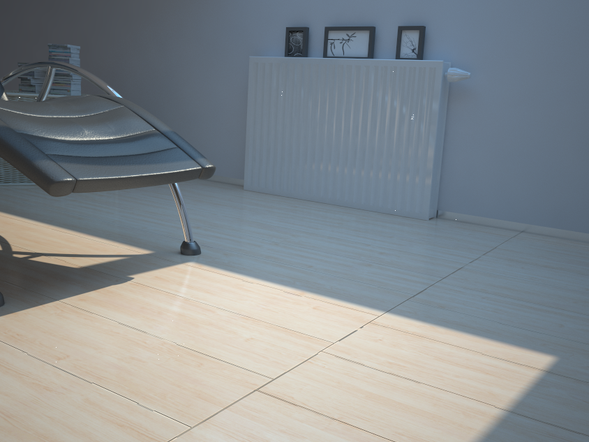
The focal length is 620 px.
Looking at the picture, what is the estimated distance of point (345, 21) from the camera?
339 centimetres

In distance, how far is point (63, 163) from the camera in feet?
5.42

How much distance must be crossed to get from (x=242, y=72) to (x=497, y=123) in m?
1.61

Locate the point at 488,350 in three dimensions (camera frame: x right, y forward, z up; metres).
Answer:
(0.48, 1.53, -0.32)

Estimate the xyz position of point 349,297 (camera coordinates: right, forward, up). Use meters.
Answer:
(0.17, 1.87, -0.23)

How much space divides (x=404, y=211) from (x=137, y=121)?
5.20 ft

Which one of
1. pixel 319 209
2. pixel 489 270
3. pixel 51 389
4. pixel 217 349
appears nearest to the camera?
pixel 51 389

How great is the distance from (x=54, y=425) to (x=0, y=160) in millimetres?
2715

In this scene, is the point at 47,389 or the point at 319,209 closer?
the point at 47,389

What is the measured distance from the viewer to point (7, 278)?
187 centimetres

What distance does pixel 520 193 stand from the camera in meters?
2.99

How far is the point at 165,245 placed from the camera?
2.36m

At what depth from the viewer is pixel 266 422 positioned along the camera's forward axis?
1.14 m

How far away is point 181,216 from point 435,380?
47.5 inches

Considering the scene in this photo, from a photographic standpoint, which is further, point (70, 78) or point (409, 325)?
point (70, 78)

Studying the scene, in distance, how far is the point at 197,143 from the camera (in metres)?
4.11

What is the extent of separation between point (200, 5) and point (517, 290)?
2830 millimetres

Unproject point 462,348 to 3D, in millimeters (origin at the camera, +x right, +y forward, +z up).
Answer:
(414, 1529, -315)

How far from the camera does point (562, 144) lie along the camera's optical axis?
2851 mm

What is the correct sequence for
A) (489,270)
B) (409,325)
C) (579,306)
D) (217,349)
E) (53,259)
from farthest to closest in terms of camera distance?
(489,270) > (53,259) > (579,306) > (409,325) > (217,349)

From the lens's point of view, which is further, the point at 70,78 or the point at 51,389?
the point at 70,78

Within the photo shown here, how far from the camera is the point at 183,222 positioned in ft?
7.39

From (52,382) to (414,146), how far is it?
2.29 m
